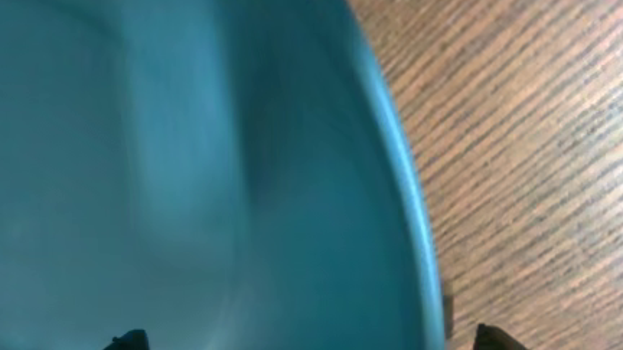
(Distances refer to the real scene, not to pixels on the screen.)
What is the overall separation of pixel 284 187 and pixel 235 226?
0.053 ft

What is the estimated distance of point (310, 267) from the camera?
0.104 metres

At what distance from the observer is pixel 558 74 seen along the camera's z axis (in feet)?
0.294

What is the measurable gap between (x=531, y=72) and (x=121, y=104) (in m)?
0.086

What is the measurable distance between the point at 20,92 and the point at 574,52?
0.391 ft

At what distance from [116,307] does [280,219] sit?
5.3 cm

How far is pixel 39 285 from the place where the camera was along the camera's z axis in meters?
0.122

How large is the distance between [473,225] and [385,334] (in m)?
0.030

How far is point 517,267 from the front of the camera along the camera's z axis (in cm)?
10.1

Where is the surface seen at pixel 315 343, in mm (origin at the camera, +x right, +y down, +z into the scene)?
(1, 39, 107)

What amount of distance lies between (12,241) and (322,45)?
3.77 inches

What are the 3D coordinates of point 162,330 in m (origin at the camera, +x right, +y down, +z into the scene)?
(-0.038, 0.040, 0.118)

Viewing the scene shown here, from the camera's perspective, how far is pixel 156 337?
0.391 ft

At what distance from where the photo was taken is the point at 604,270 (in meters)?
0.098

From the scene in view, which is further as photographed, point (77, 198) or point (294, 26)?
point (77, 198)

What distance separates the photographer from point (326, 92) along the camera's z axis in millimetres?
92

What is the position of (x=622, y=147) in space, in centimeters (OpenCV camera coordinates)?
(6.0, -0.5, 9.1)

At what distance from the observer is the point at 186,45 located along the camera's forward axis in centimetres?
9.8

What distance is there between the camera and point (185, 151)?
4.15 inches
